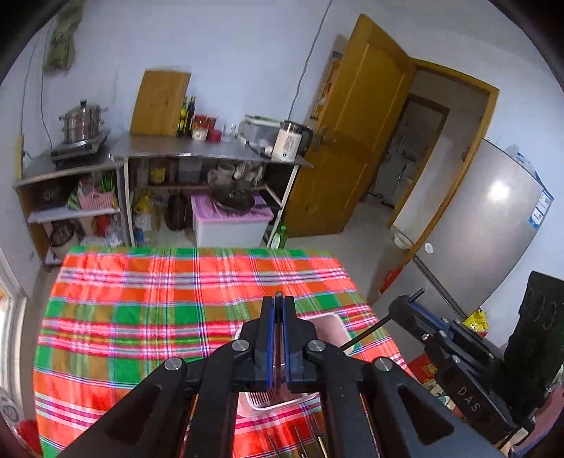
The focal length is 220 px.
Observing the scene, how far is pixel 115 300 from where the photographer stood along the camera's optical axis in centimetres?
31.9

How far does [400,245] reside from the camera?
2488mm

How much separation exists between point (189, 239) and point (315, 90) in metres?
1.549

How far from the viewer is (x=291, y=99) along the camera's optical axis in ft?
4.549

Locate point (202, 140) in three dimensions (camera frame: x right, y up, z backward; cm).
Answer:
(-48.5, 66.7, -118.0)

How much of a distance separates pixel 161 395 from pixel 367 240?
2537 mm

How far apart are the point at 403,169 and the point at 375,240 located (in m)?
2.034

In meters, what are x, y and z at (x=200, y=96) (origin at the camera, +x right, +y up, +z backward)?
(-0.519, 0.986, -1.098)

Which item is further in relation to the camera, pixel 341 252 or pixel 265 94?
pixel 341 252

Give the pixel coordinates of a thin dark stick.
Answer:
(278,294)

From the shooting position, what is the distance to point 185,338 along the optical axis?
1.043ft

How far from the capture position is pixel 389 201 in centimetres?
364.7

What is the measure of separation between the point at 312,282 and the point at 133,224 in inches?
47.65

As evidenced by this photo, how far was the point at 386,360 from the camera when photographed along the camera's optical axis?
2.64 inches

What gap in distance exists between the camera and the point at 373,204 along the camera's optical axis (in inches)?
133.61

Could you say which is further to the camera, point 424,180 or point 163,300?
point 424,180

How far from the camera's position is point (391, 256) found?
7.433ft

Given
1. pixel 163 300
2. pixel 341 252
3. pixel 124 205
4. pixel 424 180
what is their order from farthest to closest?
pixel 424 180, pixel 341 252, pixel 124 205, pixel 163 300
